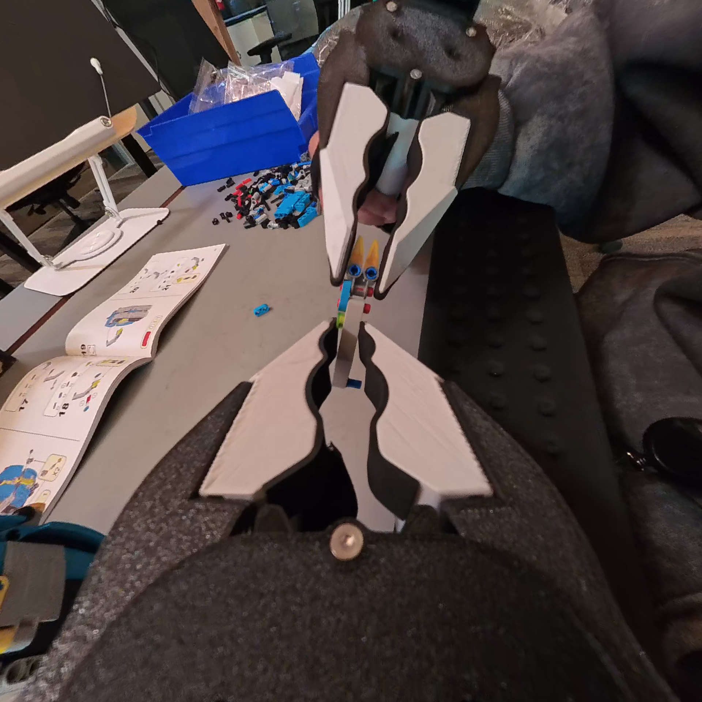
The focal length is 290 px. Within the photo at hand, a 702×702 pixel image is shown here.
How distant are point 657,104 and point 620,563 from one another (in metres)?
0.295

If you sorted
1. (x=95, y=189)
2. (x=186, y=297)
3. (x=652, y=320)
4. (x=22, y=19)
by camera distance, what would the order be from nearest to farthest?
(x=652, y=320), (x=186, y=297), (x=22, y=19), (x=95, y=189)

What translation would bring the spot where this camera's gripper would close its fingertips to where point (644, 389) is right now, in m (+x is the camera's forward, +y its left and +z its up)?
(0.036, -0.188, -0.039)

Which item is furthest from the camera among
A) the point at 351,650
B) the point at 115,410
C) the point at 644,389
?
the point at 115,410

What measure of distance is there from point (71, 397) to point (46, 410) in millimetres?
26

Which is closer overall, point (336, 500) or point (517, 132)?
point (336, 500)

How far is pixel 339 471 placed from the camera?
0.184 meters

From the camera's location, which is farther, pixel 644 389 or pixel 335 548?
pixel 644 389

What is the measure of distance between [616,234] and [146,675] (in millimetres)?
390

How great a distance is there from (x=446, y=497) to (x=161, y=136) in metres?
0.688

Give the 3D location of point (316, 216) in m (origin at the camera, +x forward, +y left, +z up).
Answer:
(0.386, 0.045, 0.177)

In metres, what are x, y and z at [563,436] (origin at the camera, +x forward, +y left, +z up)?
(0.148, -0.107, -0.043)

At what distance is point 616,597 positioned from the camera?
4.39 inches

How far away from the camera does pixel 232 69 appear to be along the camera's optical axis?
1.650ft

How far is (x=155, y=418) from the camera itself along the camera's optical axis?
250 mm

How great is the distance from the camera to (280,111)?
1.455ft

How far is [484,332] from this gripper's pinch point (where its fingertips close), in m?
0.097

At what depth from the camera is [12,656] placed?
0.391 feet

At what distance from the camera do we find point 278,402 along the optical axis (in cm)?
8.6

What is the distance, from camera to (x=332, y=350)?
12.9 cm

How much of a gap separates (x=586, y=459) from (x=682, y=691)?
98 mm

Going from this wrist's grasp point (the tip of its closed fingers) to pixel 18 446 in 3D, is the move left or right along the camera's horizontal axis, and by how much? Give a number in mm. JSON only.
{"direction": "left", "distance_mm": 290}

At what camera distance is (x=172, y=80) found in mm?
1244

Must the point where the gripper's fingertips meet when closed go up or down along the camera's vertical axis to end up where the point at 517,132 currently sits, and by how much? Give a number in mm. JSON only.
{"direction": "up", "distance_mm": 162}

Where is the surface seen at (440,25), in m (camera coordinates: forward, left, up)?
(0.153, -0.046, 0.169)

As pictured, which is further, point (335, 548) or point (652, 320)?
point (652, 320)

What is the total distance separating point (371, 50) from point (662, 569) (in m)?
0.298
